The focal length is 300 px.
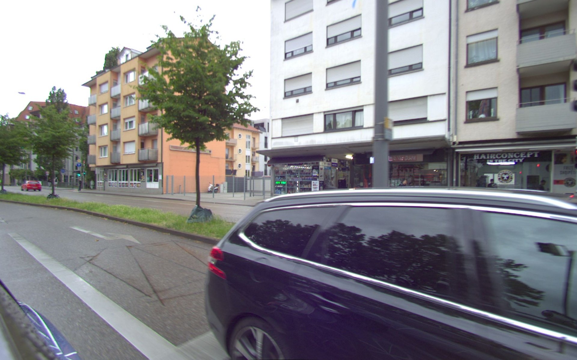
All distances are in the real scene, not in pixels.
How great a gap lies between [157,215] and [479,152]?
1569 centimetres

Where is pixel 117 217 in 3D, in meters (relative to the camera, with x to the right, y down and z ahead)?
(-6.36, 1.45, 11.43)

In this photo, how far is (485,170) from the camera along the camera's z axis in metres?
25.3

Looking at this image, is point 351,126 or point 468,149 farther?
point 351,126

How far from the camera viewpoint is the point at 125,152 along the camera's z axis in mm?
38019

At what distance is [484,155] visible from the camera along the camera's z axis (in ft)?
50.4

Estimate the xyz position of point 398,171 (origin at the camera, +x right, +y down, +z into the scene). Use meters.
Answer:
(8.72, -0.53, 22.91)

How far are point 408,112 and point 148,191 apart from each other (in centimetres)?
3035

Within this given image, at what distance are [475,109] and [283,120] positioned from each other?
43.1 feet

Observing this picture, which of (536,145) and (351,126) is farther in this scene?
(351,126)

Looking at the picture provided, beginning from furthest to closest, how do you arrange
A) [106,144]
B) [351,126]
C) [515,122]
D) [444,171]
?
[106,144] → [444,171] → [351,126] → [515,122]

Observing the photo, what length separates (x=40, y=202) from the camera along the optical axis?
62.8 ft

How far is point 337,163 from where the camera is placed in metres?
23.6

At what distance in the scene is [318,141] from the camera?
69.6ft

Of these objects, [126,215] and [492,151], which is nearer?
[126,215]

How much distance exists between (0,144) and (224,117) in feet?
90.1

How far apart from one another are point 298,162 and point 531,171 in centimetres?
1612

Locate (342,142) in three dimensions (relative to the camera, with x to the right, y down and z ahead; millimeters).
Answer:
(3911, -2348, 20010)

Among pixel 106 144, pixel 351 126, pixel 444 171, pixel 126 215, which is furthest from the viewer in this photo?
pixel 106 144

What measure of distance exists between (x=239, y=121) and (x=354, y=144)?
991 cm

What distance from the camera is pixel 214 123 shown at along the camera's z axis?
9458mm

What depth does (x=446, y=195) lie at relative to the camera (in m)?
1.45

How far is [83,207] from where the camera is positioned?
15358 mm
